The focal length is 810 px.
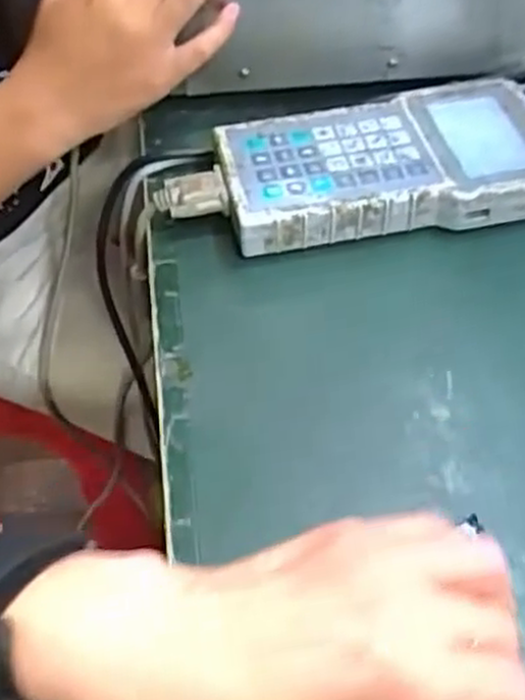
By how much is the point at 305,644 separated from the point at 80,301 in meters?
0.429

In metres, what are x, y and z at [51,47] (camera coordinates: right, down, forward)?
(-0.122, -0.175, 0.464)

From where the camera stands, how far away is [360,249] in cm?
47.6

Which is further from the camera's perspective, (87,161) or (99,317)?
(87,161)

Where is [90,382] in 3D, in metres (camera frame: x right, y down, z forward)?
(-0.139, 0.026, 0.651)

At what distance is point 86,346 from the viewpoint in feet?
2.082

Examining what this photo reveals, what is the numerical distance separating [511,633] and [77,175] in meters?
0.573

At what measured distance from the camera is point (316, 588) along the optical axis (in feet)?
0.859

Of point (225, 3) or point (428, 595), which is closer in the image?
point (428, 595)

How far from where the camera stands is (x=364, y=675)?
23.9 cm

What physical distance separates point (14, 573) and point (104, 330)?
37.7 cm

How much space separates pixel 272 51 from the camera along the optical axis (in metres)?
0.527

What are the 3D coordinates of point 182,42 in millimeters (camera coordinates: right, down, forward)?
(-48, -187, 490)

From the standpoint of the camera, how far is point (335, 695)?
24.1 centimetres

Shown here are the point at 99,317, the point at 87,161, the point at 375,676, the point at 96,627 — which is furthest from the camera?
the point at 87,161

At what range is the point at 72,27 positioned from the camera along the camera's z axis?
0.461 meters

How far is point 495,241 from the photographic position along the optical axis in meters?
0.477

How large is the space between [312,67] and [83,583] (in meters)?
0.389

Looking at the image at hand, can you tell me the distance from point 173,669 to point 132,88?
35.2 centimetres

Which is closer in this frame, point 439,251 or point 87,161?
point 439,251

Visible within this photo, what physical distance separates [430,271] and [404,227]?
33 mm

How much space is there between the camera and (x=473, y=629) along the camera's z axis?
267 mm

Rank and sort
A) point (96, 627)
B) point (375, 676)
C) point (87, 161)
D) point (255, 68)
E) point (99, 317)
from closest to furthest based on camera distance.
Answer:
1. point (375, 676)
2. point (96, 627)
3. point (255, 68)
4. point (99, 317)
5. point (87, 161)
